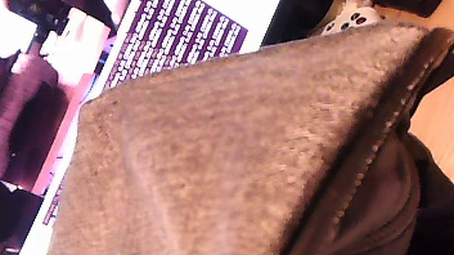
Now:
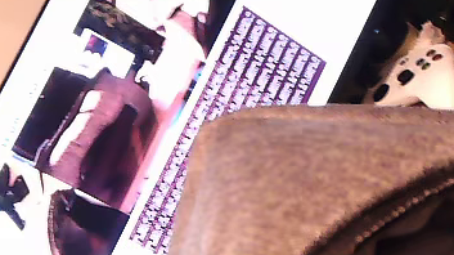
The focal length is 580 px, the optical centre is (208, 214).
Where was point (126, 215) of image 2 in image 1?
[40, 197]
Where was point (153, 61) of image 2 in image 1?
[59, 32]
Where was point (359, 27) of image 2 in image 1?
out of view
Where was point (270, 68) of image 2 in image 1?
[187, 37]
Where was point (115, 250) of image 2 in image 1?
[29, 234]
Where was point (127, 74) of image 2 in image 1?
[30, 46]
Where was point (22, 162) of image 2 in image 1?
out of view
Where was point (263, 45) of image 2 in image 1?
[178, 12]
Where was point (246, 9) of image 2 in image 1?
out of view
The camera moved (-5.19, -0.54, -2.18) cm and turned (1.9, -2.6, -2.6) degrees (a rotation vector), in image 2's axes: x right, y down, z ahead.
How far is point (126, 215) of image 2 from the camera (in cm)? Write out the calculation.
In image 1: (40, 197)
Lens distortion: small
Without the rotation = (40, 197) rotated by (-1.9, 2.6, 2.6) degrees = (69, 209)
Shift in x = 69 − 126 = -57 px
Pixels from centre = 69 − 208 = -139 px
Depth = (focal length × move right − pixels from centre × move ahead) ÷ shift = (580 × (-5.19) − (-139) × (-2.18)) ÷ (-57) = (-3010.2 − 303.02) ÷ (-57) = -3313.22 ÷ (-57) = 58.1 cm
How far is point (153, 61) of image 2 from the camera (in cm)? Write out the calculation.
In image 1: (59, 32)
Lens distortion: small
Without the rotation = (59, 32) rotated by (-1.9, 2.6, 2.6) degrees = (96, 49)
Shift in x = 96 − 153 = -57 px
Pixels from centre = 96 − 208 = -112 px
Depth = (focal length × move right − pixels from centre × move ahead) ÷ shift = (580 × (-5.19) − (-112) × (-2.18)) ÷ (-57) = (-3010.2 − 244.16) ÷ (-57) = -3254.36 ÷ (-57) = 57.1 cm
